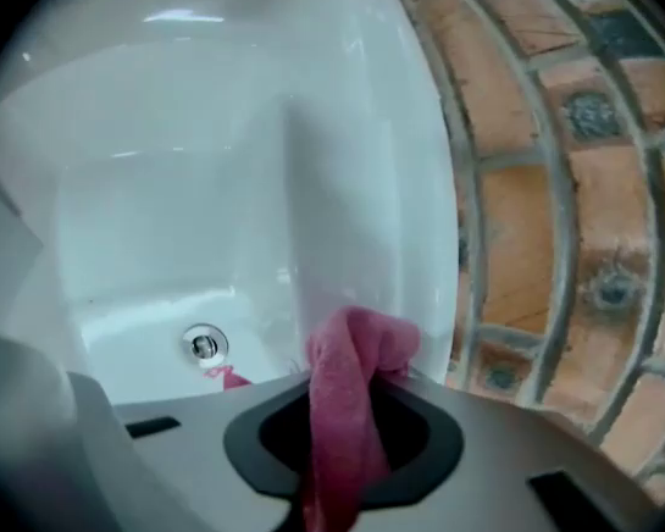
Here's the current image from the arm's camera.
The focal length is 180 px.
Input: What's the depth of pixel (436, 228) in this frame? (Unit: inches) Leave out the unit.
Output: 5.2
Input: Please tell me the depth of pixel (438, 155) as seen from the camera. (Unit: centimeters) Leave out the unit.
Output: 12.7
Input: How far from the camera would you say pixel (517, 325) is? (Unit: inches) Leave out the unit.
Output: 3.5
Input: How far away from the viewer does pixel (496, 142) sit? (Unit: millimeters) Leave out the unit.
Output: 90
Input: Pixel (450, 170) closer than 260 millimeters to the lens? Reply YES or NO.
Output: YES
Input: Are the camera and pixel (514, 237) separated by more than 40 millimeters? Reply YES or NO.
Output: YES
